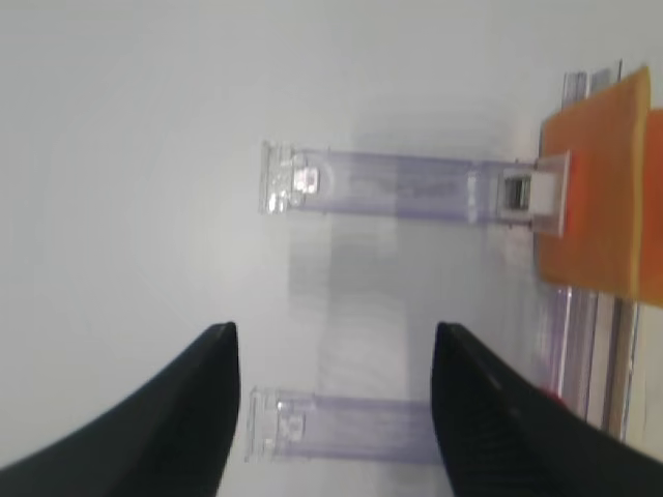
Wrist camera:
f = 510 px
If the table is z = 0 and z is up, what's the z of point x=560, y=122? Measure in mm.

26

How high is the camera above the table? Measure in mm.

288

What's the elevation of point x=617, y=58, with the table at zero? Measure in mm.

0

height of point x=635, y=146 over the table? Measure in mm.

92

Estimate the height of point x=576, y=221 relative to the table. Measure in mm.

51

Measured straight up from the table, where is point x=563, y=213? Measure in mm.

46

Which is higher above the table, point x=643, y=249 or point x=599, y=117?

point x=643, y=249

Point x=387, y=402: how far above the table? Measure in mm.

0

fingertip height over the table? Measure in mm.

169

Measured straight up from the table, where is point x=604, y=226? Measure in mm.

75

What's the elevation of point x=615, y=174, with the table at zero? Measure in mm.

81

